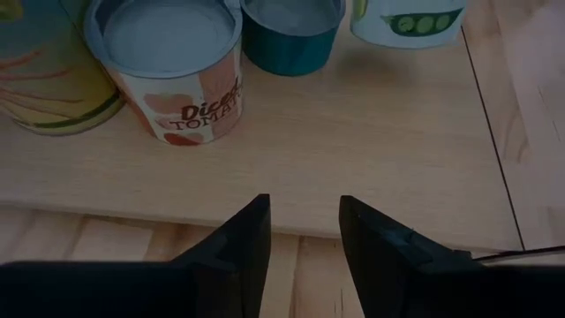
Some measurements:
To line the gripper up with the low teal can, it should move six millimetres to the left and seventy-three millimetres up.
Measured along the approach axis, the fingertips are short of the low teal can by ninety-five millimetres.
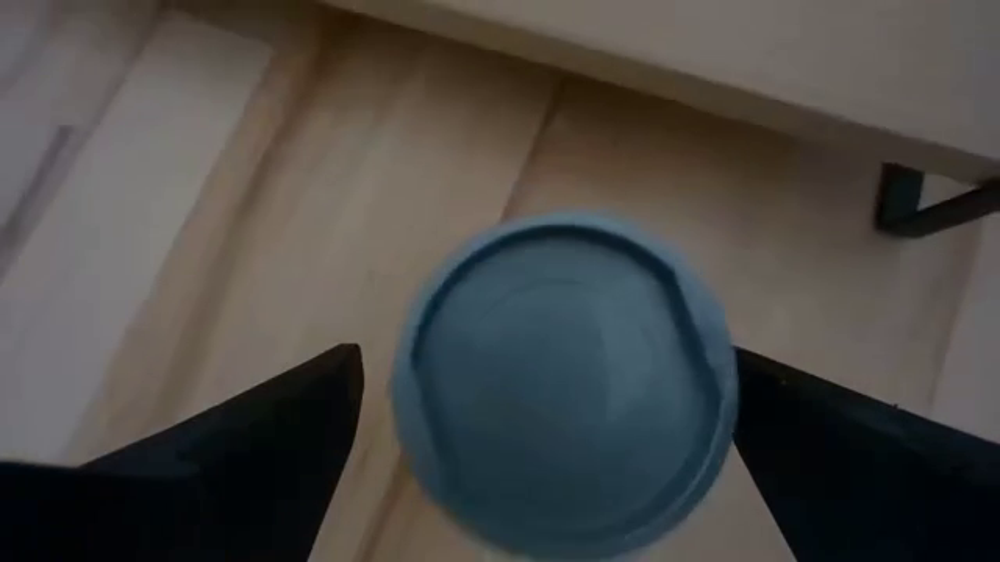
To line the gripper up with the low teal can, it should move two millimetres to the right and six millimetres up.
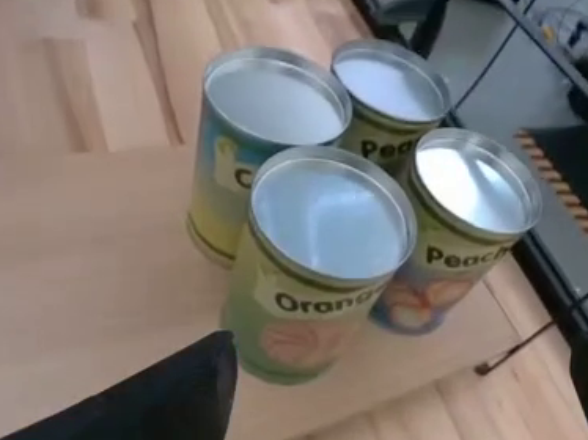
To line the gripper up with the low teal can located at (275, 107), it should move fifty-one millimetres to the left and forty millimetres up.
